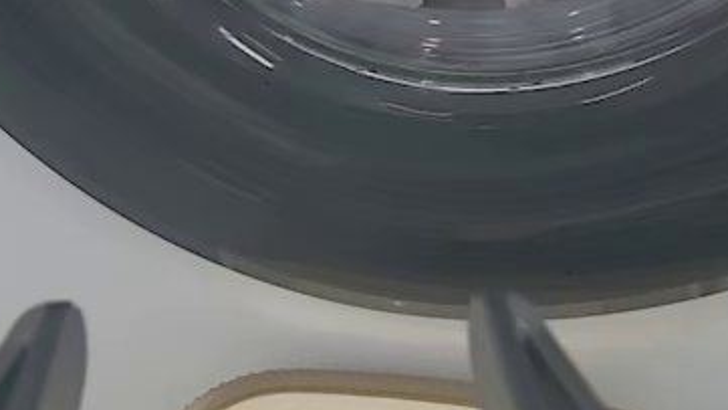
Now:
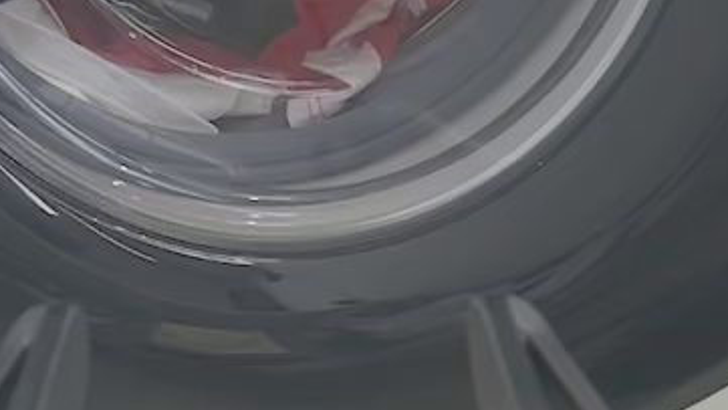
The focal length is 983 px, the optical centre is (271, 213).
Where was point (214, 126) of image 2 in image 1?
out of view
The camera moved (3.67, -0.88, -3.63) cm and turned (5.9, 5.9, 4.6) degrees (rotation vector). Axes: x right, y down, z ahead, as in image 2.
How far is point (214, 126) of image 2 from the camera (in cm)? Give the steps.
Match in image 1: out of view, so can't triangulate
Depth by eye: about 40.2 cm
